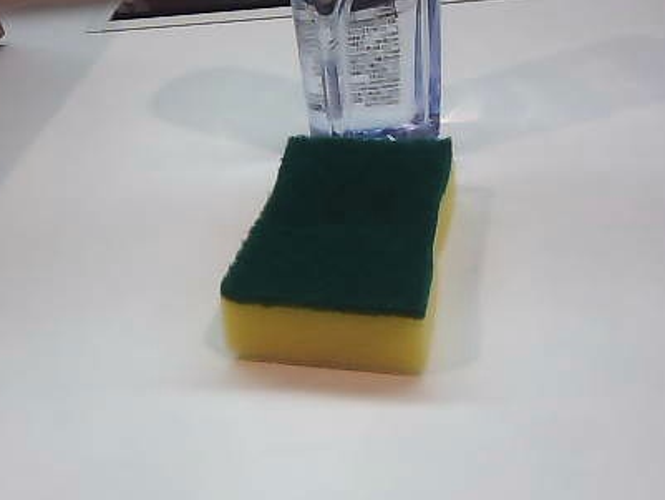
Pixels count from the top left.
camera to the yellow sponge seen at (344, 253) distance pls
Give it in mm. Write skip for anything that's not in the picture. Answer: 261 millimetres
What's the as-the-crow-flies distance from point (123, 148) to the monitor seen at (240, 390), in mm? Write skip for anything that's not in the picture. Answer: skip
